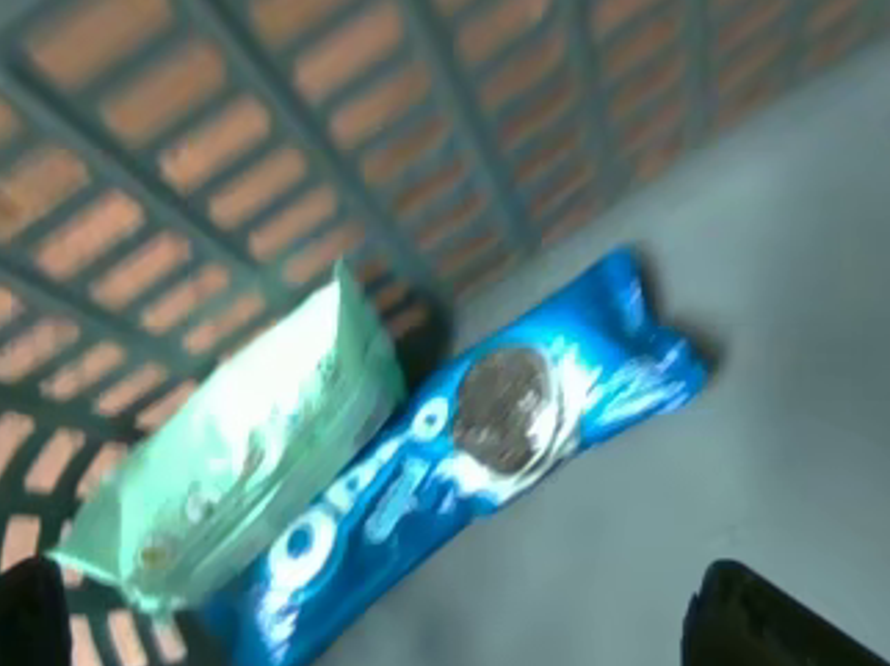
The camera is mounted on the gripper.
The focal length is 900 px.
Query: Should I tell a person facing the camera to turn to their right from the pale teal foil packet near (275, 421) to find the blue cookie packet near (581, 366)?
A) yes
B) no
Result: B)
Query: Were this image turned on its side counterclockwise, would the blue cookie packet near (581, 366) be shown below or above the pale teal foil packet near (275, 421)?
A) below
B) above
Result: B)
